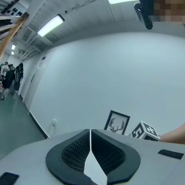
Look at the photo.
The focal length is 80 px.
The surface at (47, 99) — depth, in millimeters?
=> ~1389 mm
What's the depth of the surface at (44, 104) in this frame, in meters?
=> ~1.398 m
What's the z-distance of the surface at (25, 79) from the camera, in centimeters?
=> ~267.2 cm
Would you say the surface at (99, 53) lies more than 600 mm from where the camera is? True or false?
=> true
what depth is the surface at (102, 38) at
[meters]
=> ~1.198 m
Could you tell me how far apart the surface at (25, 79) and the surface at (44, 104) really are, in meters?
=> ~2.481 m
